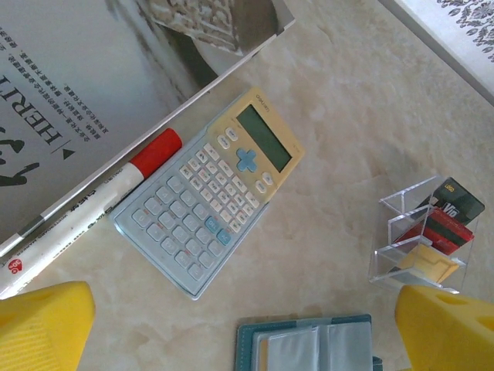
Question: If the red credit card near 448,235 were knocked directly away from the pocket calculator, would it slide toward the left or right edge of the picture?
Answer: Right.

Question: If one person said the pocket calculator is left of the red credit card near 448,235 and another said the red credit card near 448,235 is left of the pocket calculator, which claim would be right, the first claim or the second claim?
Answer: The first claim.

